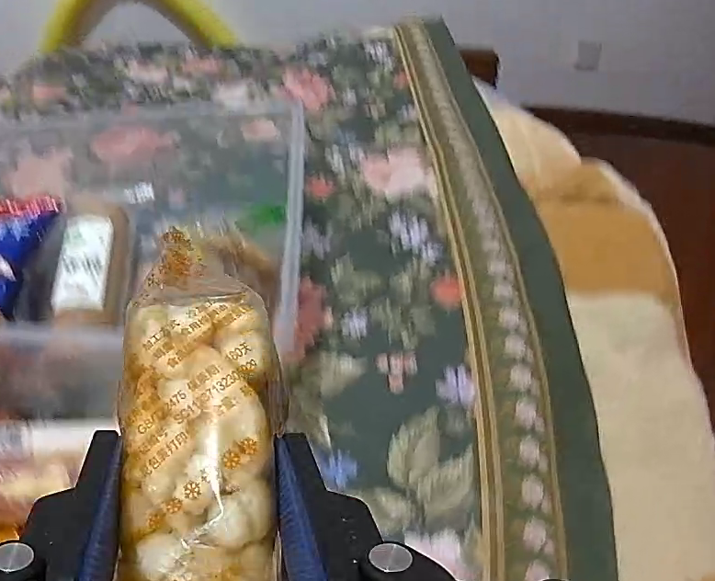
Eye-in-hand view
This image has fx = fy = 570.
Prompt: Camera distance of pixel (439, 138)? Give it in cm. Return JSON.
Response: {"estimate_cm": 42.7}

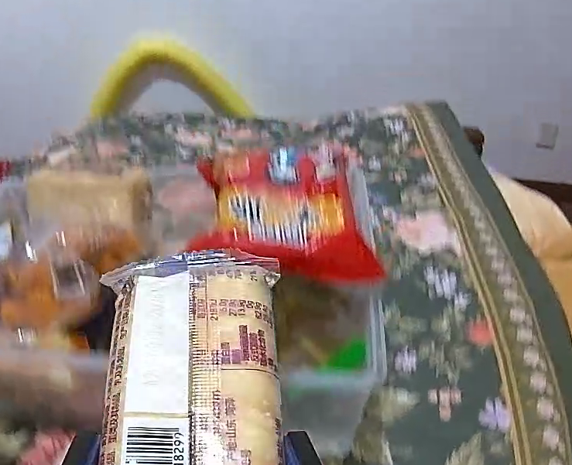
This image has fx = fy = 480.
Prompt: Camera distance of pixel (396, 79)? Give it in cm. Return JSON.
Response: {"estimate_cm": 140.3}

